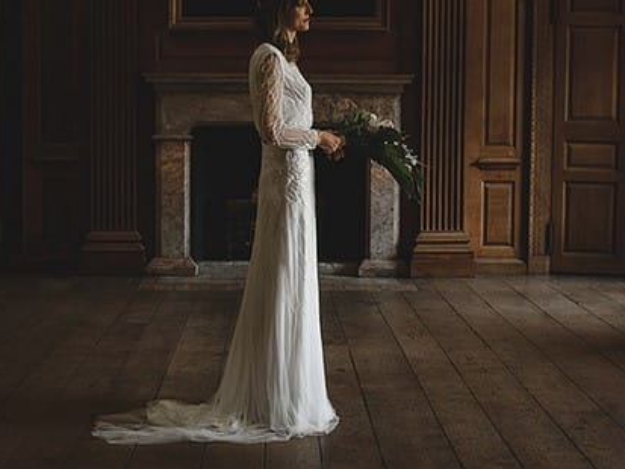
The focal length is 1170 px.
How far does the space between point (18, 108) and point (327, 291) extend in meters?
2.67

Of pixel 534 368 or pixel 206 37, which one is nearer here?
pixel 534 368

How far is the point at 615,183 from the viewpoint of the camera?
28.0 feet

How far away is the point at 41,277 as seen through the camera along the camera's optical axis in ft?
27.1

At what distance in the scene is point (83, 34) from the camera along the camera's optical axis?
27.7ft

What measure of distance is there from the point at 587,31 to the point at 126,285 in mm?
3787

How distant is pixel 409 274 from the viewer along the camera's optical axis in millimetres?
8500

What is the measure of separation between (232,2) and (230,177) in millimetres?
1373

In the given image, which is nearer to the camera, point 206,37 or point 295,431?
point 295,431

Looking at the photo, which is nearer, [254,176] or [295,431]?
[295,431]

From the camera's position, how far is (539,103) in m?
8.55

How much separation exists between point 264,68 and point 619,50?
488cm

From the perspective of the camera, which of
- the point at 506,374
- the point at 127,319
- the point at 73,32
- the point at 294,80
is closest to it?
the point at 294,80

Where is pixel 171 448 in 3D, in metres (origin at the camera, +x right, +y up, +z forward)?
(-0.50, -0.76, 4.19)

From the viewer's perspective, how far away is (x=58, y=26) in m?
8.43

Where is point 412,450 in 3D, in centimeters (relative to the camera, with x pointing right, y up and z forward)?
(35, -77, 419)

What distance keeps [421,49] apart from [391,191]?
3.48ft

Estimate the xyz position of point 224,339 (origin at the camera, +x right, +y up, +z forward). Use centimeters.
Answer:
(-47, -56, 621)

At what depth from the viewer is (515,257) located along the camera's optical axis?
8.70 meters

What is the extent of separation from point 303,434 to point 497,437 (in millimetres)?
716

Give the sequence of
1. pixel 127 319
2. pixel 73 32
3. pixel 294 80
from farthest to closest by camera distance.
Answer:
pixel 73 32
pixel 127 319
pixel 294 80

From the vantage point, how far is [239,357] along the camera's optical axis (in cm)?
448

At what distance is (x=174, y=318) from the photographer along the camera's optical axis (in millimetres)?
6798
